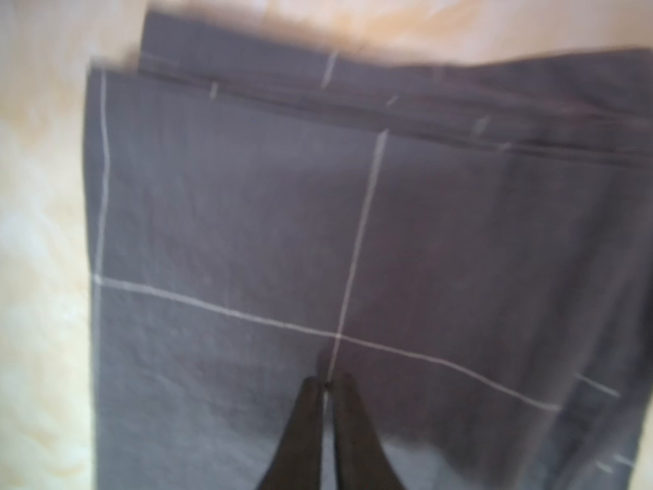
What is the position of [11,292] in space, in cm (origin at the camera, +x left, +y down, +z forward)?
(13.7, 1.9, 11.6)

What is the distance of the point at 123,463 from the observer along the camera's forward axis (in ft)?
0.391

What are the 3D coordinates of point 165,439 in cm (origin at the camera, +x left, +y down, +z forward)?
(6.9, 7.7, 11.6)

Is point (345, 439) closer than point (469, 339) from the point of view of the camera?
Yes

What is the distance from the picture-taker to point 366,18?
9.5 cm

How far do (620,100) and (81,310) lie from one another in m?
0.217

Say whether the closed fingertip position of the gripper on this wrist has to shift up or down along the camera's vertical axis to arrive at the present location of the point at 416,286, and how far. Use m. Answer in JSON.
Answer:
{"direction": "up", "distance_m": 0.035}

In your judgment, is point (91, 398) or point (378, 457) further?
point (91, 398)

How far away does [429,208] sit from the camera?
103 millimetres

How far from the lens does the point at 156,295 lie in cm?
10.8

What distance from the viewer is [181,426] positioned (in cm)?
11.5

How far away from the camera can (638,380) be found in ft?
0.346

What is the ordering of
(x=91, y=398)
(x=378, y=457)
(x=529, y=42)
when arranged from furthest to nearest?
(x=91, y=398), (x=529, y=42), (x=378, y=457)

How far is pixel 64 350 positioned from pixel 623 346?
0.226m

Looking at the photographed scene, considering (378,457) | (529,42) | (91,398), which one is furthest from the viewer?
(91,398)

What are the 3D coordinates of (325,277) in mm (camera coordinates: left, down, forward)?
(0, 12, 107)

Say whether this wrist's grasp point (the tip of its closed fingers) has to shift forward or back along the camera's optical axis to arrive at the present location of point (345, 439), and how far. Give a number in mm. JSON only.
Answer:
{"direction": "back", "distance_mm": 29}

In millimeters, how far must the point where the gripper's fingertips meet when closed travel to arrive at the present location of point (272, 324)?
32

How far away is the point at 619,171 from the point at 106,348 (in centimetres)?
20.4

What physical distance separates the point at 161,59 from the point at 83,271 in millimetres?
85

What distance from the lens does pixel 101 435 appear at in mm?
119

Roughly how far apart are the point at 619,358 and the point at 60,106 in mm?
232

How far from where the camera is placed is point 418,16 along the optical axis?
0.094 meters

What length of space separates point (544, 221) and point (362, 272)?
68 mm

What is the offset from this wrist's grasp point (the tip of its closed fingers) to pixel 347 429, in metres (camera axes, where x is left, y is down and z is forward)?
(-0.006, -0.007, -0.026)

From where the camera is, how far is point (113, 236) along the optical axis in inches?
4.16

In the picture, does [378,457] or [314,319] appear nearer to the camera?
[378,457]
